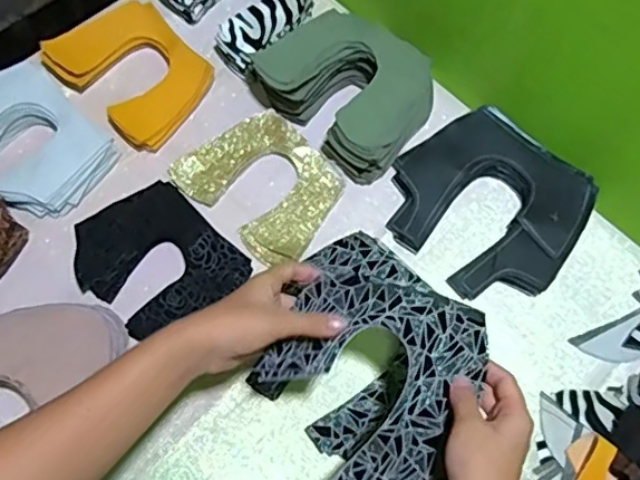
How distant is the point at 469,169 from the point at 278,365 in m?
0.325

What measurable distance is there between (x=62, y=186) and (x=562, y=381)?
21.01 inches

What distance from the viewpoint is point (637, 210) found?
2.132 ft

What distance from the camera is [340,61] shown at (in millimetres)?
679

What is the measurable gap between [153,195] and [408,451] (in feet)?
1.151

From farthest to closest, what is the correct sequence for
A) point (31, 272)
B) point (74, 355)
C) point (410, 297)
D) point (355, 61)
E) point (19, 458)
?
point (355, 61), point (31, 272), point (74, 355), point (410, 297), point (19, 458)

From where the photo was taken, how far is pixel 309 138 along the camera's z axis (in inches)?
27.63

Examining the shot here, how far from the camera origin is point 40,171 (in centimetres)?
63.2

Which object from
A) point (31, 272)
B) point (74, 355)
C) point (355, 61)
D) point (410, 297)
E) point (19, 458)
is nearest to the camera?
point (19, 458)

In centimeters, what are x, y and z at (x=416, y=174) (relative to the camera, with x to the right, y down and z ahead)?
(10.2, -6.8, 66.6)

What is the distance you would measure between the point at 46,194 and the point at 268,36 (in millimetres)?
300

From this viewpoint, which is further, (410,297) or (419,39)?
(419,39)

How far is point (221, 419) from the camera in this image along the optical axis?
0.567 meters

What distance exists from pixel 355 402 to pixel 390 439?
4.68 inches

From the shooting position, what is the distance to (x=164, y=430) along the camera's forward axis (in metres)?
0.557

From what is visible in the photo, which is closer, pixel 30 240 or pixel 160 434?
pixel 160 434

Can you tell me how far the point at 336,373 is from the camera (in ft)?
1.937

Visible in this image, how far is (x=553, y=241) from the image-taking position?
65.1 centimetres

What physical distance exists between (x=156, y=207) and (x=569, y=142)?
442mm

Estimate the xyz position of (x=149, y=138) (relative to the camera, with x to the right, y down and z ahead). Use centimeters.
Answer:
(-18.2, -10.6, 66.9)

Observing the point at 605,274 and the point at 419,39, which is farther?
the point at 419,39

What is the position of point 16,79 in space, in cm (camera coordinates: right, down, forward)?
(-32.0, -16.7, 66.1)

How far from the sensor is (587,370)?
617mm
